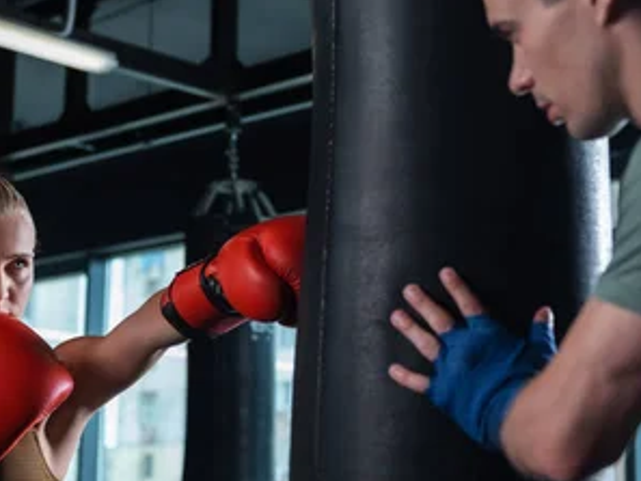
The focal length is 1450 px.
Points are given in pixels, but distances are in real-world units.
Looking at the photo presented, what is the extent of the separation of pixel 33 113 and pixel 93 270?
1.12 meters

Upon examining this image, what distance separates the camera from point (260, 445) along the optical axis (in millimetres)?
5634

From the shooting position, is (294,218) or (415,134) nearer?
(415,134)

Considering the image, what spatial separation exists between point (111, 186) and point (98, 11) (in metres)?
1.14

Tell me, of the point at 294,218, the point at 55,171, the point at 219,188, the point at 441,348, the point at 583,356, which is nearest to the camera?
the point at 583,356

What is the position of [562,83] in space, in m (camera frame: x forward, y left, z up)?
(1.22, -0.20, 0.13)

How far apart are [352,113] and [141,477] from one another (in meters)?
7.43

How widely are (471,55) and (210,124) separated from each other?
5424mm

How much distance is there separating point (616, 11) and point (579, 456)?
362mm

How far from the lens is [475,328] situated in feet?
4.30

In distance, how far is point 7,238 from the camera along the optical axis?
2400 mm

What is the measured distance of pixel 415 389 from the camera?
135 cm

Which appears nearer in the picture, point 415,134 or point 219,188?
point 415,134

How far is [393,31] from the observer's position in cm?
149

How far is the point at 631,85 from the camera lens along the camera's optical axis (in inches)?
47.3

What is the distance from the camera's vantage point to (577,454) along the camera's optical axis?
112 centimetres

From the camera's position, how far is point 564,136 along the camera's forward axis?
1.48 meters

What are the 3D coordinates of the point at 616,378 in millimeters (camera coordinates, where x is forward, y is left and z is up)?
(1090, -222, -104)

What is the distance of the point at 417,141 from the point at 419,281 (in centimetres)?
14

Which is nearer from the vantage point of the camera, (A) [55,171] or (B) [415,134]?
(B) [415,134]

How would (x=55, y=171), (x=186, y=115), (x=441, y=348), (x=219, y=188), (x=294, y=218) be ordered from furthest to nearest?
(x=55, y=171), (x=186, y=115), (x=219, y=188), (x=294, y=218), (x=441, y=348)

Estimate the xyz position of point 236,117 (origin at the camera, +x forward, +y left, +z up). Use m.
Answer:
(5.98, 0.35, 0.51)

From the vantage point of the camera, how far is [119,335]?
2407 millimetres
